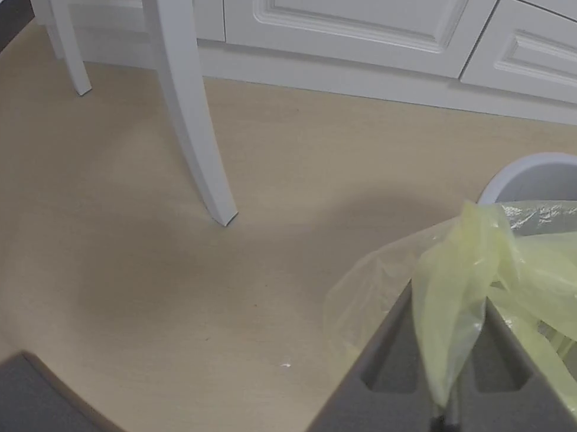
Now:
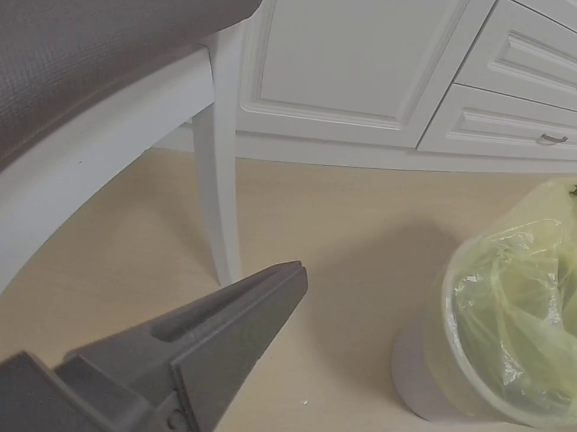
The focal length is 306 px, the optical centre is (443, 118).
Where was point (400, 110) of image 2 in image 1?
[440, 26]
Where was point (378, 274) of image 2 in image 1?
[401, 220]
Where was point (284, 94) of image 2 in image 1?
[302, 0]
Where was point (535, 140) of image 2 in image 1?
out of view
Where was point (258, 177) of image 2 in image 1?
[276, 103]
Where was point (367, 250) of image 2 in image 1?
[391, 191]
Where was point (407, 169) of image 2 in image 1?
[449, 107]
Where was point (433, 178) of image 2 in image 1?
[479, 120]
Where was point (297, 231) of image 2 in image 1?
[311, 162]
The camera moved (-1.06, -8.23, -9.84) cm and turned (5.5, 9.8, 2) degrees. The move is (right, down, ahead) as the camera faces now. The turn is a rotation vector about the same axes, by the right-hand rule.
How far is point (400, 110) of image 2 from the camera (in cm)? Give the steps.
Match in image 1: (440, 26)
Lens distortion: small
With the camera's turn undone = (440, 26) rotated by (-5.5, -9.8, -2) degrees = (385, 57)
Disparity in y = 57 - 110 = -53 px
Pixels from centre = 57 - 118 = -61 px
Depth = (focal length * move down - pixels from centre * move ahead) / disparity = (306 * (-8.23) - (-61) * (-9.84)) / (-53) = (-2518.38 - 600.24) / (-53) = -3118.62 / (-53) = 58.8 cm
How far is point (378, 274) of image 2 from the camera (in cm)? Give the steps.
Match in image 1: (401, 220)
Lens distortion: too large to triangulate
Depth by eye: about 48.5 cm
